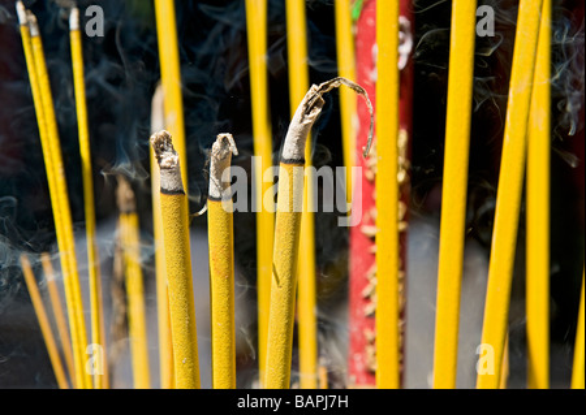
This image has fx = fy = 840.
In this image, the depth of the burning incense tip at pixel (313, 113) is roughly 246 mm.
Straight-line distance, the thin incense stick at pixel (56, 186) to the burning incense tip at pixel (313, 113): 118 mm.
In camera coordinates, the thin incense stick at pixel (56, 186) has a depth of 314 mm.
